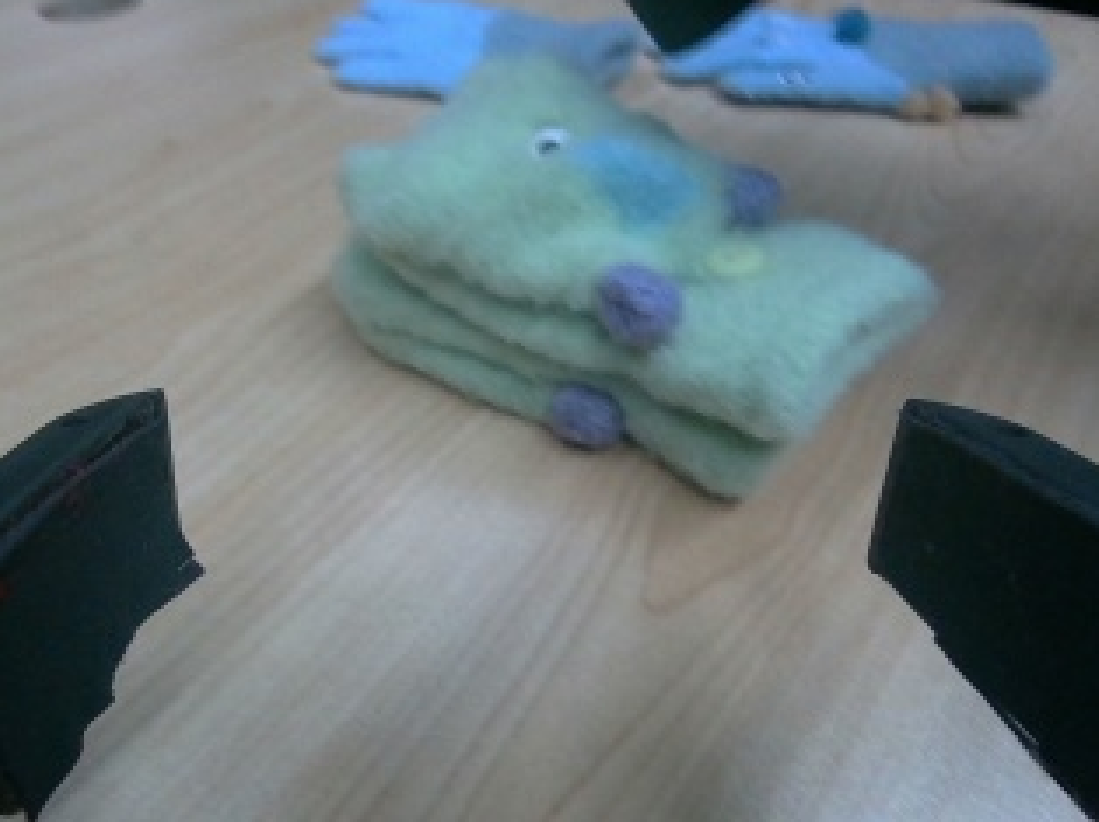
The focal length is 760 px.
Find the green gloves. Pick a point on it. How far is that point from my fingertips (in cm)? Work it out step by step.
Where the fingertips would meet: pixel (519, 453), depth ~ 11.4 cm
Green gloves: pixel (624, 281), depth ~ 14.0 cm
Forward = object depth - fingertip depth = 14.0 - 11.4 = 2.6 cm
Right of the fingertips ~ 2.2 cm
Down from the fingertips ~ -3.0 cm
Straight-line distance = sqrt(forward**2 + right**2 + down**2) = sqrt(2.6**2 + 2.2**2 + (-3.0)**2) = 4.5 cm
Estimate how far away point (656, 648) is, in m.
0.130
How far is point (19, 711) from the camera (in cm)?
6.5
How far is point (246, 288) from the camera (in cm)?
20.7
